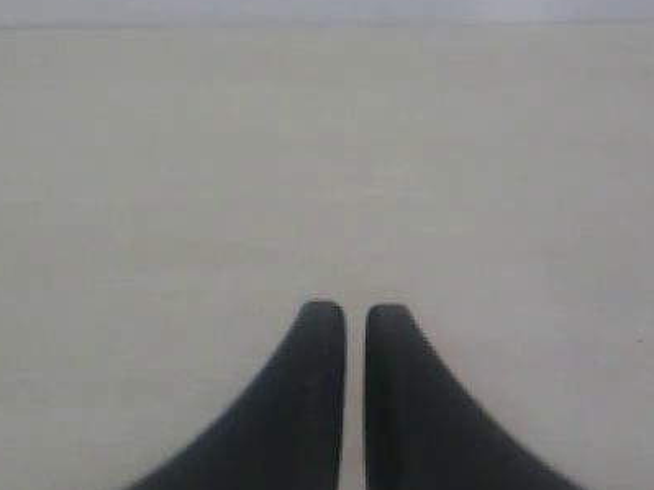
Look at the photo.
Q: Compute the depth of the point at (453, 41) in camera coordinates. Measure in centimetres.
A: 61.9 cm.
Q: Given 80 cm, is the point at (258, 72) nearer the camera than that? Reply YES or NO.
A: YES
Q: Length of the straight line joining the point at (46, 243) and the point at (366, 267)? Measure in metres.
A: Approximately 0.170 m.
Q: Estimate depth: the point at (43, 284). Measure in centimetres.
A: 41.1 cm from the camera.
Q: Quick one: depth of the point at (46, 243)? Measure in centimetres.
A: Maybe 43.6 cm.
